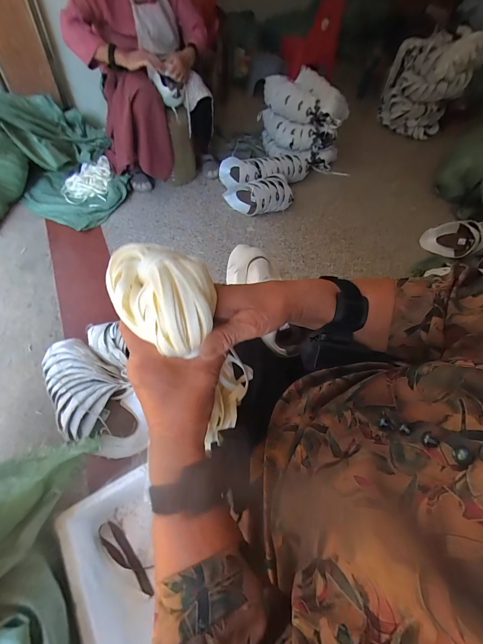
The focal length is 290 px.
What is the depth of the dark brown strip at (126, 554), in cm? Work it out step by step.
Edge pixels: (107, 521), (151, 597)
True span ≈ 19.4 cm
Apparent span = √((151 − 107)² + (597 − 521)²) = 88 px
Depth = focal length × true span ÷ apparent span = 290 × 19.4 ÷ 88 = 63.9 cm
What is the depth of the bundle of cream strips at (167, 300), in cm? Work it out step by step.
Edge pixels: (161, 245), (161, 354)
True span ≈ 9.2 cm
Apparent span = 354 − 245 = 109 px
Depth = focal length × true span ÷ apparent span = 290 × 9.2 ÷ 109 = 24.5 cm
